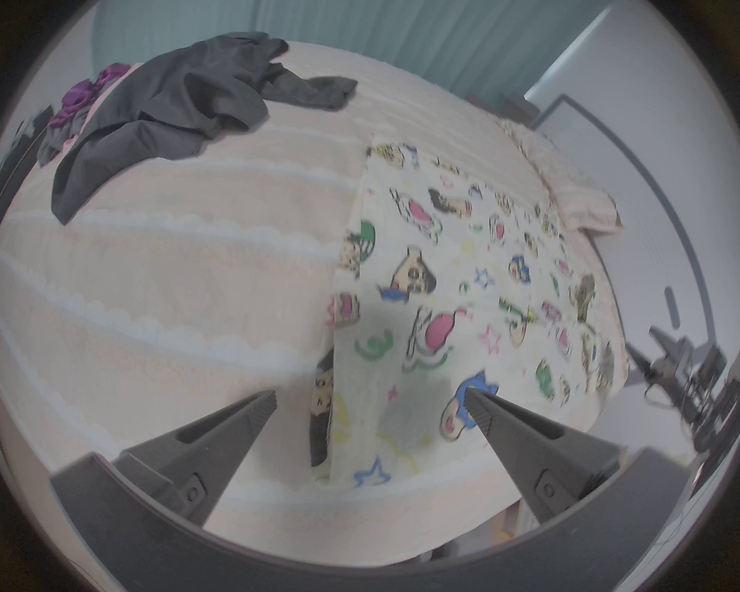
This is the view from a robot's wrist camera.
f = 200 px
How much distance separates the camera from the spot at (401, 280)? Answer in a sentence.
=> The distance from the camera to the spot at (401, 280) is 0.143 metres.
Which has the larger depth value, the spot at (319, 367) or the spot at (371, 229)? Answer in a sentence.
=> Comparing the spot at (319, 367) with the spot at (371, 229), the object at greater depth is the spot at (371, 229).
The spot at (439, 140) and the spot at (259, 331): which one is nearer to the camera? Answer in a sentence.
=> Of the spot at (439, 140) and the spot at (259, 331), the lower depth value goes to the spot at (259, 331).
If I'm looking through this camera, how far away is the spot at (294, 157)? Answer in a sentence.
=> The range from the camera to the spot at (294, 157) is 0.163 metres.
